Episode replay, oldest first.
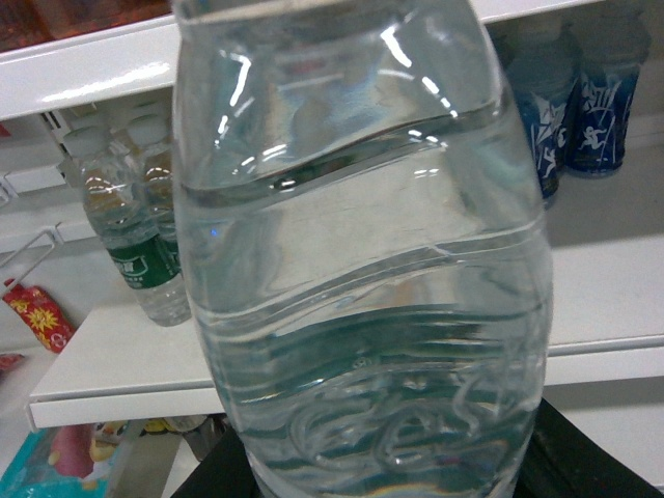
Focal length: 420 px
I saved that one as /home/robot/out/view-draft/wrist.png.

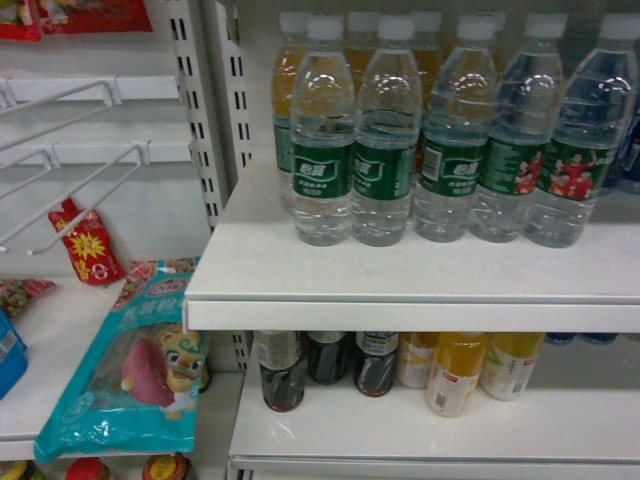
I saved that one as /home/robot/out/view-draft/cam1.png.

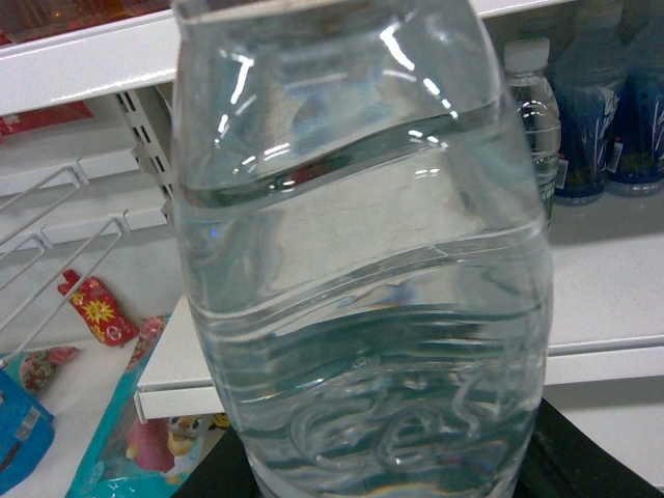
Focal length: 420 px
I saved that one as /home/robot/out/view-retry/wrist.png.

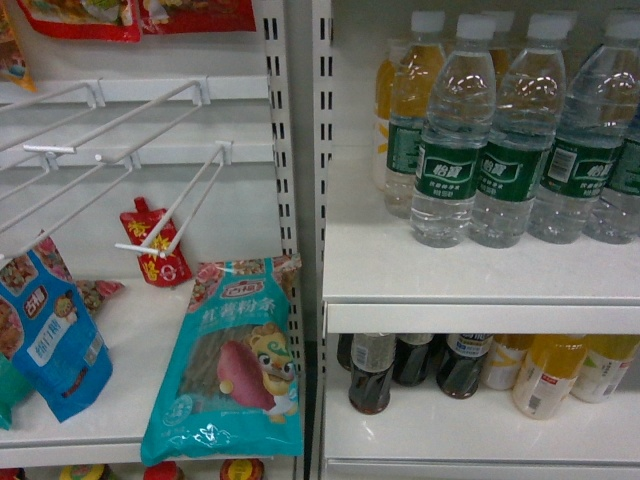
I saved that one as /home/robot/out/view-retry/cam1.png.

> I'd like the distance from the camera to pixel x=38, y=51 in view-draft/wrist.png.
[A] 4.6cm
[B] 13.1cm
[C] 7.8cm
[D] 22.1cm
[D] 22.1cm
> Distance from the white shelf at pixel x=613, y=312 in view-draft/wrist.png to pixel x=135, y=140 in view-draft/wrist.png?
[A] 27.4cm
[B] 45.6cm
[B] 45.6cm
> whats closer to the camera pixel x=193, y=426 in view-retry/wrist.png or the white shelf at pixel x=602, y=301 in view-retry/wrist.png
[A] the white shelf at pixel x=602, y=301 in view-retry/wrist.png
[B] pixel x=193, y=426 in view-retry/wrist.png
[A] the white shelf at pixel x=602, y=301 in view-retry/wrist.png
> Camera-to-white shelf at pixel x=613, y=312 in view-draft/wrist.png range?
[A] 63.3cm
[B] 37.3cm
[B] 37.3cm
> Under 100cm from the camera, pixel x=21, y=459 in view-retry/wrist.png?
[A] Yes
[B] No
[A] Yes
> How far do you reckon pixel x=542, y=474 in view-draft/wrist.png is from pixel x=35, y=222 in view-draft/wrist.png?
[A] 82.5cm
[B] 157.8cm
[A] 82.5cm
